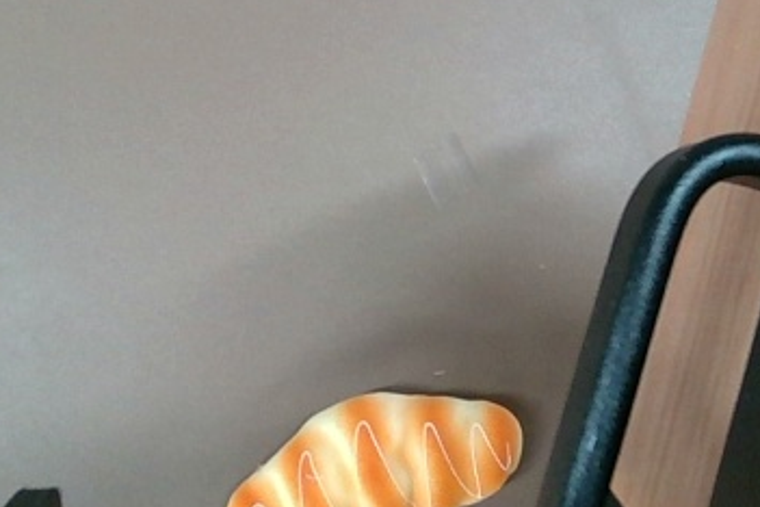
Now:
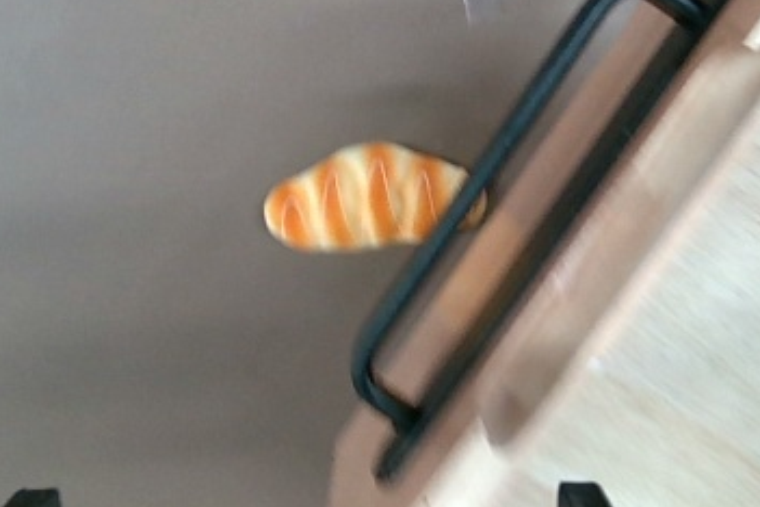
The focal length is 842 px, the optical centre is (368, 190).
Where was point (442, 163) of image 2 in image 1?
[452, 403]
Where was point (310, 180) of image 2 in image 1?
[278, 474]
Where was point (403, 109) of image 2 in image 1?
[380, 341]
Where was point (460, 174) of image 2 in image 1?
[483, 413]
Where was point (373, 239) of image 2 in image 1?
out of view
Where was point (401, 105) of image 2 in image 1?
[376, 336]
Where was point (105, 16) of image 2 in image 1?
out of view
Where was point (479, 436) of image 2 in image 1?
out of view
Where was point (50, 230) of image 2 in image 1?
out of view
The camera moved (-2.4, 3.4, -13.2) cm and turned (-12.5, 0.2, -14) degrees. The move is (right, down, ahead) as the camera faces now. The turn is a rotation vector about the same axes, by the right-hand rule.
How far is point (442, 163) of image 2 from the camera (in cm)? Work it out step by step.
In image 1: (452, 403)
Lens distortion: small
With the camera's turn undone = (452, 403) rotated by (12.5, -0.2, 14) degrees = (416, 230)
Parallax in y = 230 − 163 = 67 px
Pixels from centre = 230 − 190 = 40 px
Depth = (focal length × move down − pixels from centre × move ahead) / parallax = (842 × 3.4 − 40 × (-13.2)) / 67 = (2862.8 − (-528)) / 67 = 3390.8 / 67 = 50.6 cm
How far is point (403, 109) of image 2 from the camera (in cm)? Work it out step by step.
In image 1: (380, 341)
Lens distortion: small
With the camera's turn undone = (380, 341) rotated by (12.5, -0.2, 14) degrees = (363, 156)
Parallax in y = 156 − 109 = 47 px
Pixels from centre = 156 − 190 = -34 px
Depth = (focal length × move down − pixels from centre × move ahead) / parallax = (842 × 3.4 − (-34) × (-13.2)) / 47 = (2862.8 − 448.8) / 47 = 2414 / 47 = 51.4 cm
